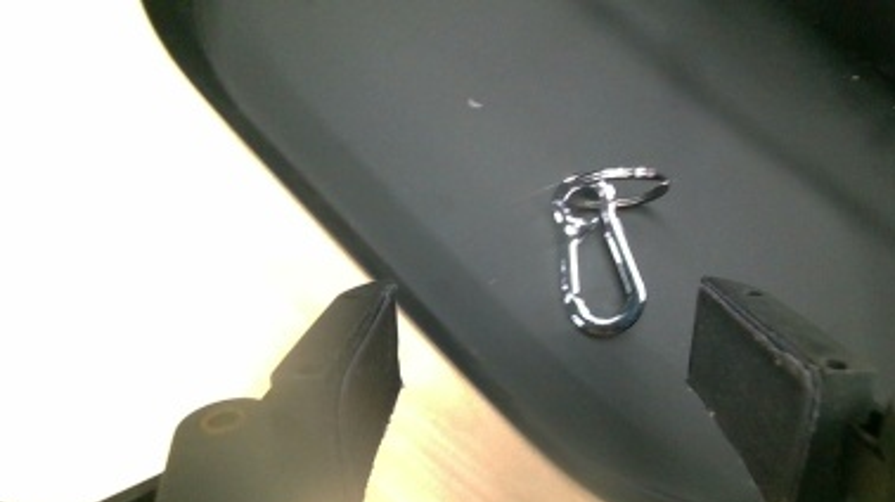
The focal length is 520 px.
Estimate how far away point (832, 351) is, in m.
0.071
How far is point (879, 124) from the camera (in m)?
0.157
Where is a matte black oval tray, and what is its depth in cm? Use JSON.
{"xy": [420, 110], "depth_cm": 16.9}
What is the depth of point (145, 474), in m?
0.163
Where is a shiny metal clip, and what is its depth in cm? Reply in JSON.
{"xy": [588, 192], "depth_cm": 16.2}
